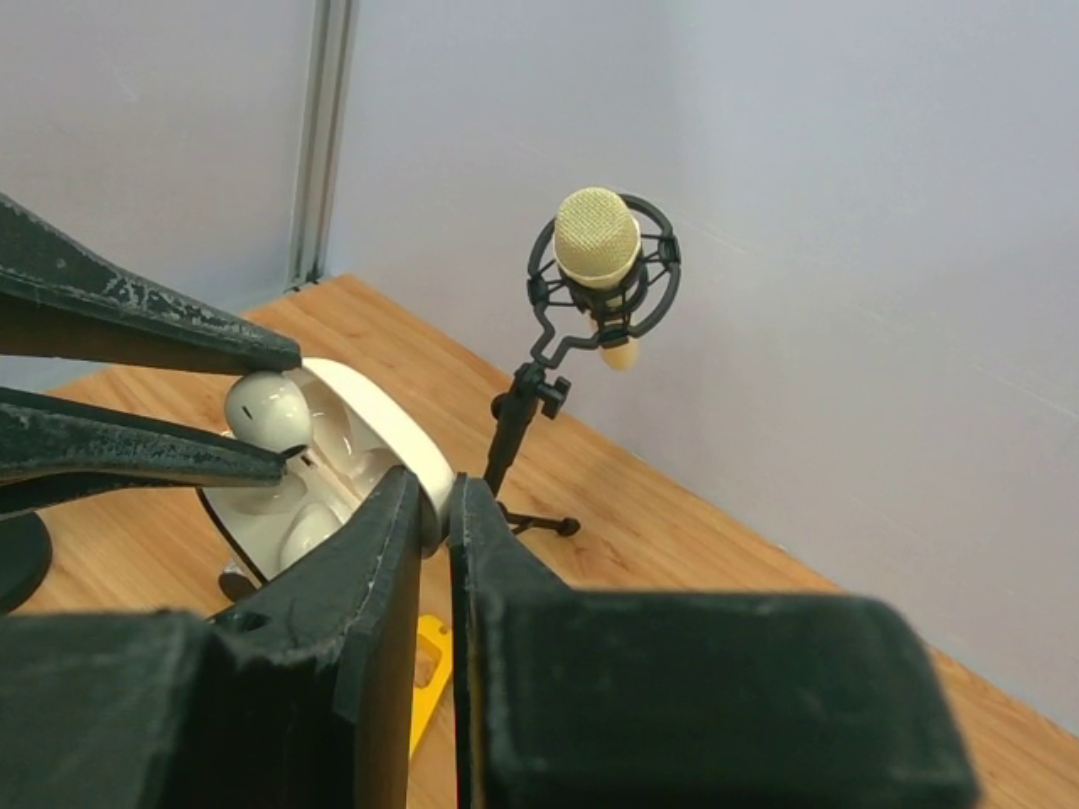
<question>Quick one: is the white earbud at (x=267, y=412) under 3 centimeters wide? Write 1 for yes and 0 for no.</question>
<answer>1</answer>
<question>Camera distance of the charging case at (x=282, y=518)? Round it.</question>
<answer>14 centimeters</answer>
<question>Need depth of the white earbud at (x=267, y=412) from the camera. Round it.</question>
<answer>13 centimeters</answer>
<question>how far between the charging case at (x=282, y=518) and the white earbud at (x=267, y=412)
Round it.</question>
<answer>2 centimeters</answer>
